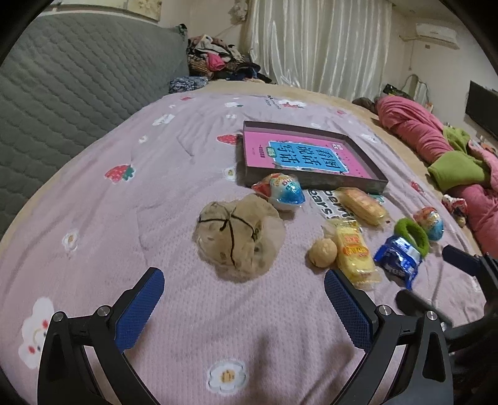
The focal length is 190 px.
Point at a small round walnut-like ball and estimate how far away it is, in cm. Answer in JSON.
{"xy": [323, 252], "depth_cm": 20.2}
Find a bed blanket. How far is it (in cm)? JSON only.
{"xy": [186, 311], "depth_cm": 15.7}
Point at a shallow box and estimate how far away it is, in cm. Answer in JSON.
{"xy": [311, 155], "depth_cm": 41.1}
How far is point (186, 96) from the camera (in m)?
0.75
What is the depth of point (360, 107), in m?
1.35
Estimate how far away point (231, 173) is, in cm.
33.3
